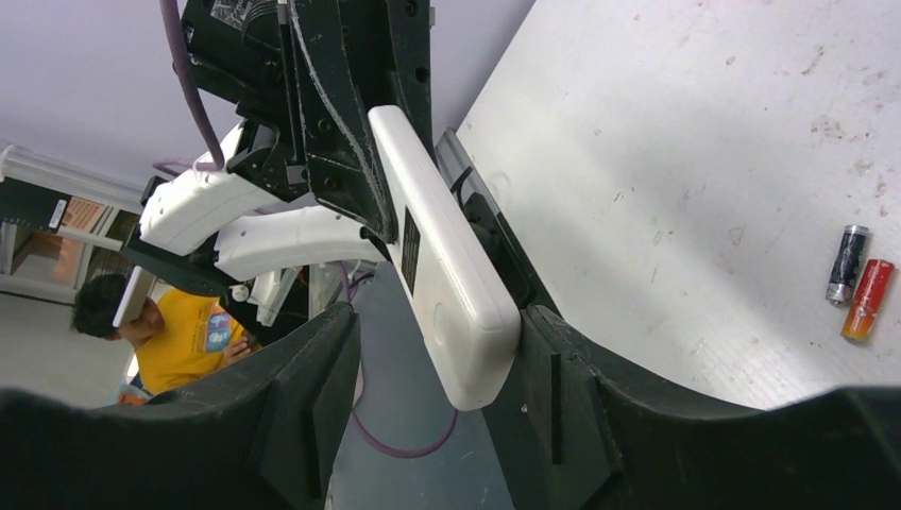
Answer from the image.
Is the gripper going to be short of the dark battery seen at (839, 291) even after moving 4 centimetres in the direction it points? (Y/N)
Y.
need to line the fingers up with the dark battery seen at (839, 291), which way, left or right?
Right.
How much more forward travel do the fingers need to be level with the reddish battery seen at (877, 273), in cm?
Roughly 5.8 centimetres.
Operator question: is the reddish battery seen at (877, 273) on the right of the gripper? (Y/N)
Y.
